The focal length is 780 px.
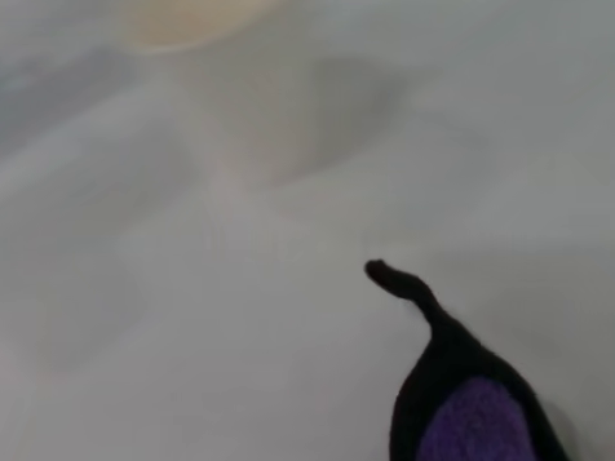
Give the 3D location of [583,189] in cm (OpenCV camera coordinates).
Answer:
(10.6, -1.6, 30.0)

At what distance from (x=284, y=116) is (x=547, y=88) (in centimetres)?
11.5

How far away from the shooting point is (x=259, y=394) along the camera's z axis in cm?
28.5

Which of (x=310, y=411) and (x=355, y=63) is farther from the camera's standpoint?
(x=355, y=63)

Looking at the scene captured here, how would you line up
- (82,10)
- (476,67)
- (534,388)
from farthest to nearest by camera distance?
(82,10)
(476,67)
(534,388)

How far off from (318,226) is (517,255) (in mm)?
82

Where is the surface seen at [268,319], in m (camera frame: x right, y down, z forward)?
(-0.015, 0.035, 0.304)

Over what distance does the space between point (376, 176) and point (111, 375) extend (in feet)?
0.442

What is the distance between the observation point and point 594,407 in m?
0.249

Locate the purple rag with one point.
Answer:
(479, 443)

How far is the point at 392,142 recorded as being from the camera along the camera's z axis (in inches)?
13.52

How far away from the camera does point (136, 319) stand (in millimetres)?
324

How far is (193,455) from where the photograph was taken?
0.912 feet

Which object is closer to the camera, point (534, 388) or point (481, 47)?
point (534, 388)

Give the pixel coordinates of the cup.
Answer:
(215, 9)

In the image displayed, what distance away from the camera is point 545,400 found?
0.255 metres

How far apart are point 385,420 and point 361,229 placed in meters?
0.083

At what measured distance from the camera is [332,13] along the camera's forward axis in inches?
16.25

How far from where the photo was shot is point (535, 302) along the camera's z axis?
277 millimetres
